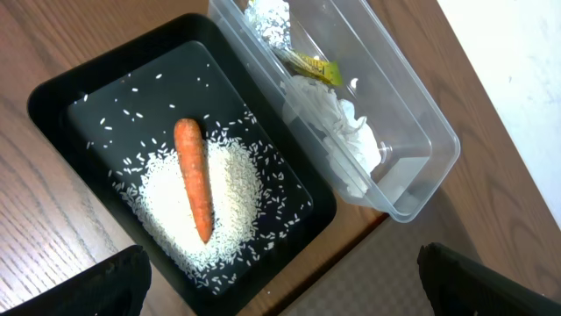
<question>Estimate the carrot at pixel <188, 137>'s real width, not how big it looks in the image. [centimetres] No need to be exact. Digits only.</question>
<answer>2</answer>
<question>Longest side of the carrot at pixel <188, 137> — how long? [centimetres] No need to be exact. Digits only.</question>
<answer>13</answer>
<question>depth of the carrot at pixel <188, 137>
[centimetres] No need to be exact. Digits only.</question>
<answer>29</answer>
